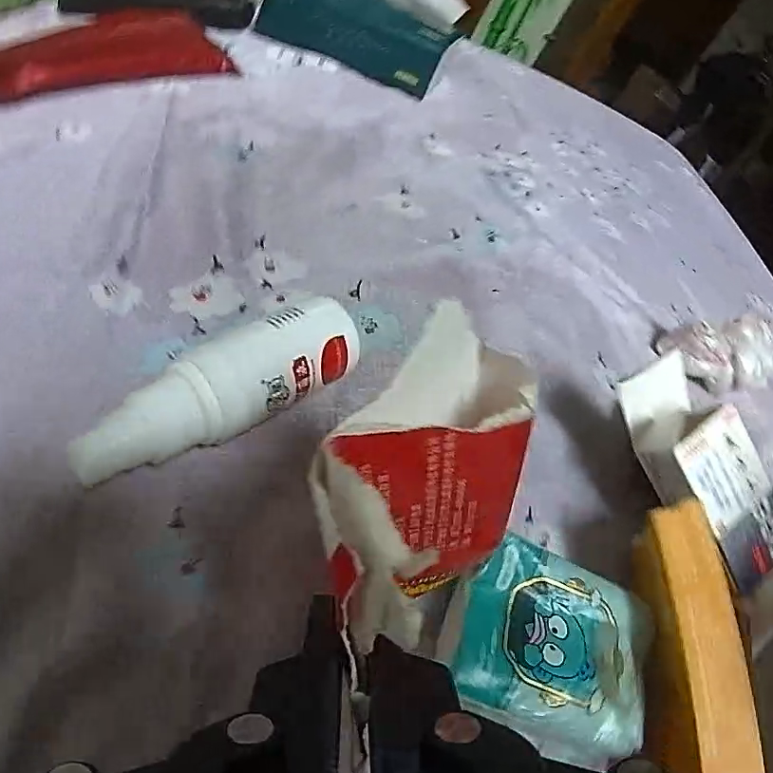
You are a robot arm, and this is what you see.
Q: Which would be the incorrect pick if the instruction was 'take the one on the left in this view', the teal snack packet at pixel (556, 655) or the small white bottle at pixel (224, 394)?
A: the teal snack packet
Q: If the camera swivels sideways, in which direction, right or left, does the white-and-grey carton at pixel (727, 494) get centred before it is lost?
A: right
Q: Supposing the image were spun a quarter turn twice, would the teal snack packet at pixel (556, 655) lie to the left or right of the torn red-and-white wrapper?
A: left
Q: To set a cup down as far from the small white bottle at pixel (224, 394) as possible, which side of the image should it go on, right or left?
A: right
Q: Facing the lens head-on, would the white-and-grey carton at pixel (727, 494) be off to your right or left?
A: left
